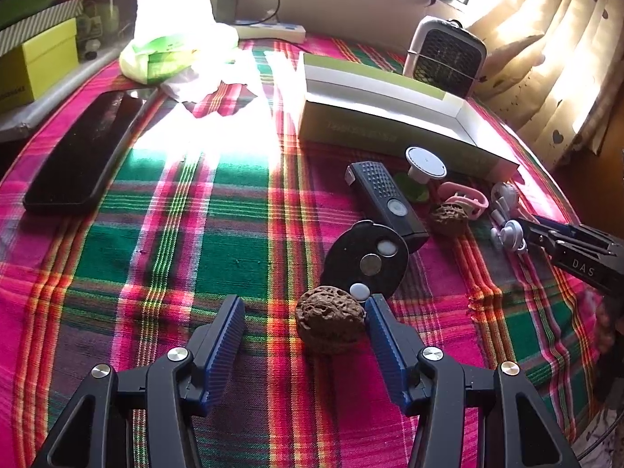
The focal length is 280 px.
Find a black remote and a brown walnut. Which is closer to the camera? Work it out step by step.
Black remote: at (387, 199), depth ≈ 16.0 cm
Brown walnut: at (330, 325), depth ≈ 10.6 cm
Depths: 10.6 < 16.0
Answer: brown walnut
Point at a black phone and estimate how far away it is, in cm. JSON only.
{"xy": [83, 152], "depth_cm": 15.4}
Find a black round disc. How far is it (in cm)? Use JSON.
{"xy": [366, 259], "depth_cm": 13.4}
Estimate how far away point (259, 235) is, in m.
0.154
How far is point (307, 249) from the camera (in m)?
0.154
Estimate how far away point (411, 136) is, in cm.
20.7
